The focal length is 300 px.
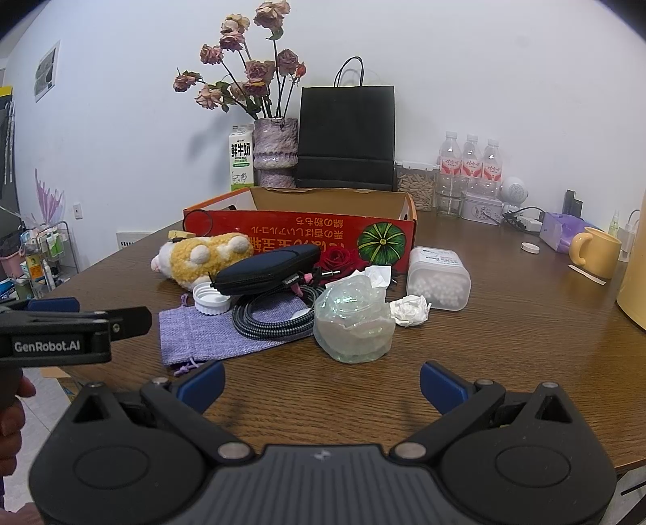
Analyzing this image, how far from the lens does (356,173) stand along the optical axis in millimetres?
734

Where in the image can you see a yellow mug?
(596,250)

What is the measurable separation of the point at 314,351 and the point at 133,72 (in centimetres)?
139.5

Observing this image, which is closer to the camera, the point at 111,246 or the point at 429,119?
the point at 429,119

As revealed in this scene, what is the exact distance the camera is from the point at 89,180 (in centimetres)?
112.4

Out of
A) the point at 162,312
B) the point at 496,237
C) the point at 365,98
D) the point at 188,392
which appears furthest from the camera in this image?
the point at 365,98

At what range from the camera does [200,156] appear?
941 mm

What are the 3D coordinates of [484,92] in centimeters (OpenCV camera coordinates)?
(45.6, -56.5, 62.3)

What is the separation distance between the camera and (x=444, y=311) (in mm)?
297

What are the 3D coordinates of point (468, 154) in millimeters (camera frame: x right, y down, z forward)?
(400, -378, 703)

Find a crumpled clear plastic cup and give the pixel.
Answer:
(355, 323)

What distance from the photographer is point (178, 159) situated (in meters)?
0.966

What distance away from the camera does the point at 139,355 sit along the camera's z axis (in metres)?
0.225

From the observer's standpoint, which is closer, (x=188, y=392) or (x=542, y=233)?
(x=188, y=392)

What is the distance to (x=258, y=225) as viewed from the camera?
385 mm

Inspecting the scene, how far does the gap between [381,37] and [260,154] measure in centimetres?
51.3

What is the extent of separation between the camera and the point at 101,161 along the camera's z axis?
3.467 ft

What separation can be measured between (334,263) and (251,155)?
0.648 metres

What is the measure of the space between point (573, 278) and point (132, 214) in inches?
60.39
